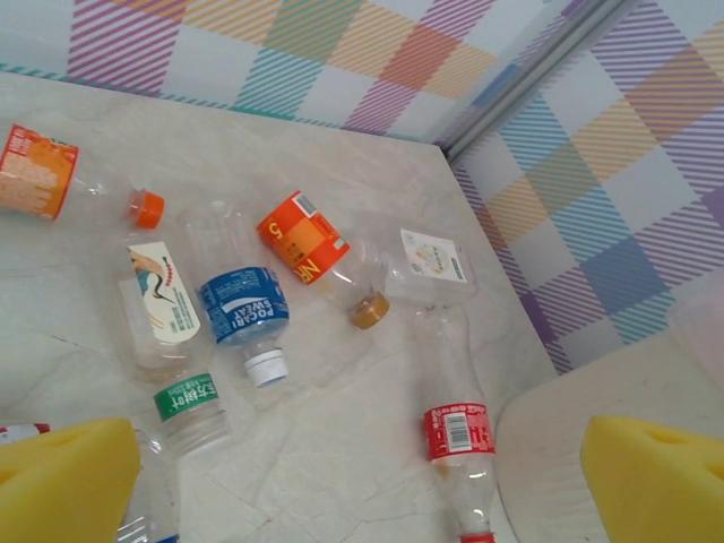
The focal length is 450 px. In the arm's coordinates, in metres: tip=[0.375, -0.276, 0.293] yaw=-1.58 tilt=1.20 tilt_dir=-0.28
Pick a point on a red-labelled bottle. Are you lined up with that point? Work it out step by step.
Red-labelled bottle: pixel (458, 436)
Where the gripper would land if lowered straight down: below the picture
Error right in the picture ~ 0.254 m
Error up in the picture ~ 0.100 m
Picture right, in the arm's axes = (cos(yaw), sin(yaw)) = (cos(-1.58), sin(-1.58)) = (-0.009, -1.000)
Picture up, in the arm's axes = (-sin(yaw), cos(yaw)) = (1.000, -0.009)
Move = error right * picture right + error up * picture up = 0.254 * (-0.009, -1.000) + 0.100 * (1.000, -0.009) = (0.098, -0.255) m
Target = tip + move = (0.375, -0.276) + (0.098, -0.255) = (0.473, -0.531) m
Distance to move = sqrt(0.098**2 + (-0.255)**2) = 0.273 m
Lined up (within 0.02 m)? 0.273 >= 0.02, so no
